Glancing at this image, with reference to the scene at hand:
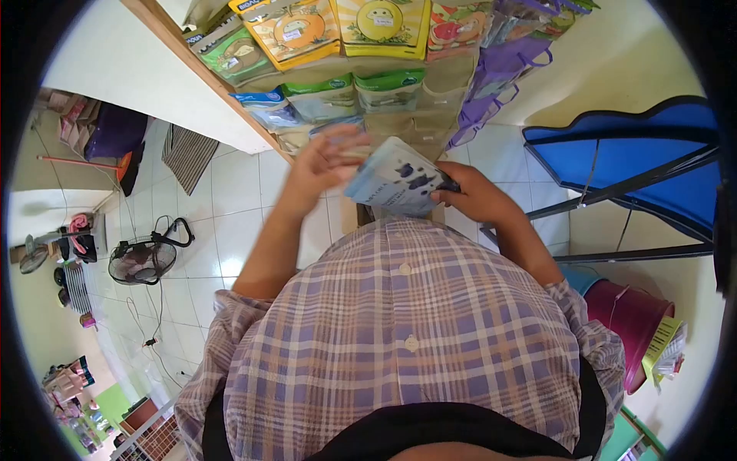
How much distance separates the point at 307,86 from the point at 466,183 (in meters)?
0.270

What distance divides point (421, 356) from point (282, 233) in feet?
0.747

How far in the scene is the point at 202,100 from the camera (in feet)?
2.139

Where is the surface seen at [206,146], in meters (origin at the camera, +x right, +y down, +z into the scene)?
(-0.852, -0.482, 0.944)

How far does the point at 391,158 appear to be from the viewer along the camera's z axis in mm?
272

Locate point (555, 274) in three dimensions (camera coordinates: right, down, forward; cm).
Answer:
(29.0, 5.5, 28.2)

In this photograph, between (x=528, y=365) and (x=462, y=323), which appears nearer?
(x=528, y=365)

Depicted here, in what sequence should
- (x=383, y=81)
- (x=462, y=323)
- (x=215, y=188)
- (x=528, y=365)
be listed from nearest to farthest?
1. (x=528, y=365)
2. (x=462, y=323)
3. (x=383, y=81)
4. (x=215, y=188)

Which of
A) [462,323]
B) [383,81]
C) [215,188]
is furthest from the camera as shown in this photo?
[215,188]

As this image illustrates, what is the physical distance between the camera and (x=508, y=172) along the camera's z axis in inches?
35.65

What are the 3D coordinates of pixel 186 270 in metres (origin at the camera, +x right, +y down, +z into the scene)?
(-1.038, 0.178, 1.027)

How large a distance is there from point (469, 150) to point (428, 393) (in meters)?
0.976

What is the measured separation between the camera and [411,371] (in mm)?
155

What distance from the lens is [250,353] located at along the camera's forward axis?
0.153 m

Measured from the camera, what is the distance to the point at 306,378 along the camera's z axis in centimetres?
15.0

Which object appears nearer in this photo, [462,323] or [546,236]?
[462,323]

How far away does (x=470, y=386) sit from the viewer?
14.1cm

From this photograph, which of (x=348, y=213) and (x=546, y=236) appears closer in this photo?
(x=348, y=213)

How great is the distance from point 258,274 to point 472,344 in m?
0.286

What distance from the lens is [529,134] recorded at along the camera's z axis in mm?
771

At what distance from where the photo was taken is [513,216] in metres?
0.286

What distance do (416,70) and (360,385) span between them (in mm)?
359

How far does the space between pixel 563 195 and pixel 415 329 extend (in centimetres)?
119.5
